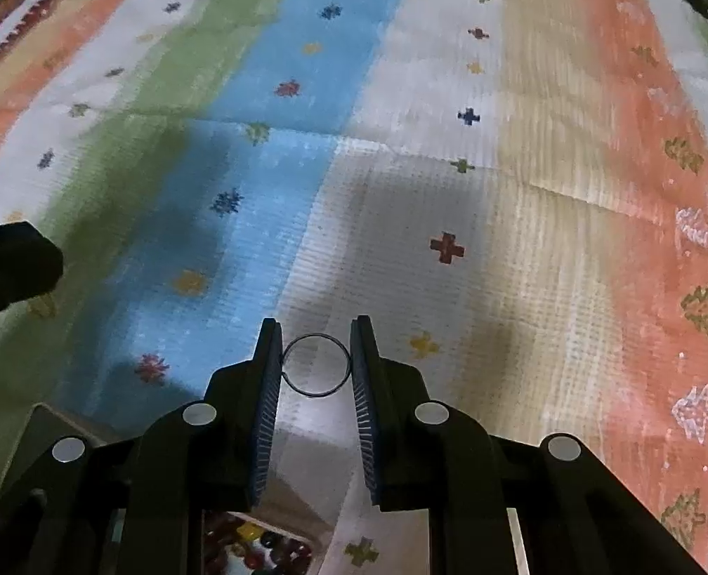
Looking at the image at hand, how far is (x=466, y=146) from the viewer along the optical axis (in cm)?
27.4

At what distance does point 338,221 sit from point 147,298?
127mm

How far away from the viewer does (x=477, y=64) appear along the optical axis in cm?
31.0

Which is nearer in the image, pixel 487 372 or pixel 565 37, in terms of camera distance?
pixel 487 372

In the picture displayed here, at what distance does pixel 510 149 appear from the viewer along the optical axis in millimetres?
271

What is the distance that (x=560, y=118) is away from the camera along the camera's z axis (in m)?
0.283

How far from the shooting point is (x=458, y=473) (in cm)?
6.8

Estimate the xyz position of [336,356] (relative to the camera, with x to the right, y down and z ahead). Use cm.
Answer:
(-0.9, 3.6, 22.7)

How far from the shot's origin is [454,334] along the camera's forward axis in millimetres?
227

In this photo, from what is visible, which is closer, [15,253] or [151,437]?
[151,437]

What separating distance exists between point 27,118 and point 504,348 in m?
0.463

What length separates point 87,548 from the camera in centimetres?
4.9

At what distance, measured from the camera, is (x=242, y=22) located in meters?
0.351

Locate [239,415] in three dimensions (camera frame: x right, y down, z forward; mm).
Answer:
(-23, 26, 83)

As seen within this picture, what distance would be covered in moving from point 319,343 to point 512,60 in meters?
0.281

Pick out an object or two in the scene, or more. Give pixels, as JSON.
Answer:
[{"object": "thin dark ring", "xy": [316, 366]}]

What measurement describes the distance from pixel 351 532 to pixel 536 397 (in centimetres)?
11.6

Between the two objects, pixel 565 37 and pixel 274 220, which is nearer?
pixel 274 220
